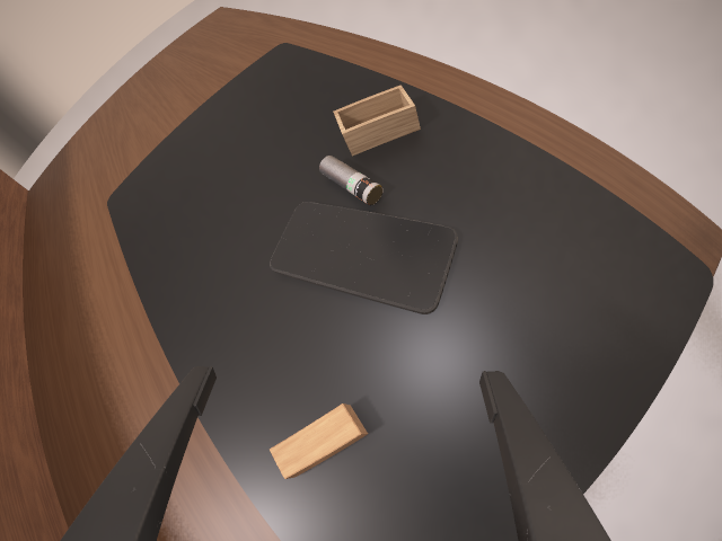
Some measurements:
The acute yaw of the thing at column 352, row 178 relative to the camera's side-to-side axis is 46°.
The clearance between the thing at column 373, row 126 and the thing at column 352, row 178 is 0.7 inches.
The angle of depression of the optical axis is 60°.
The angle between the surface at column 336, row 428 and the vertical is 90°.
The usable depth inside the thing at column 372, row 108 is 1.2 inches.
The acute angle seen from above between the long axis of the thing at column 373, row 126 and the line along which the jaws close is 17°.
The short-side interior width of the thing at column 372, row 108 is 1.3 inches.
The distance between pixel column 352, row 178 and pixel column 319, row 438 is 8.8 inches.
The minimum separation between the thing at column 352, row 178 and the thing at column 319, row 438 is 6.8 inches.
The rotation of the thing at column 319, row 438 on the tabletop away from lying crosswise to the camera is 32°.
